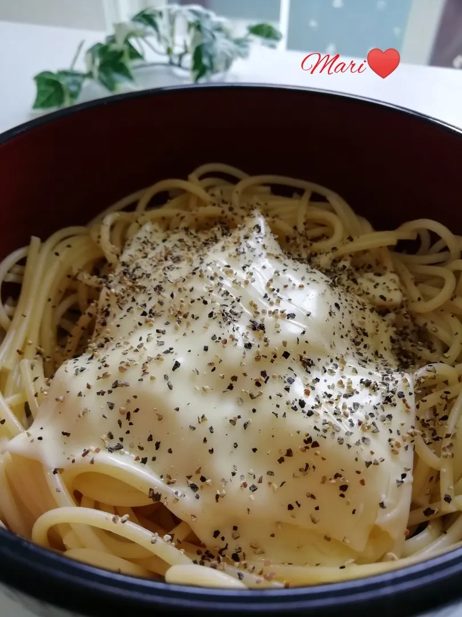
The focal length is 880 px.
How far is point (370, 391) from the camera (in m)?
0.21
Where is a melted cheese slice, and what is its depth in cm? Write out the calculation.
Position in the image: (239, 399)
Endpoints: (101, 313), (409, 504)
Span in the image = √((409 - 101)² + (504 - 313)²) = 362 px
Physical span ≈ 8.3 cm
Distance from the camera = focal length × physical span / span in the image = 880 × 8.3 / 362 = 20.2 cm
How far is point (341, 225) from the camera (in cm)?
25.3
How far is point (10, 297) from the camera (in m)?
0.24
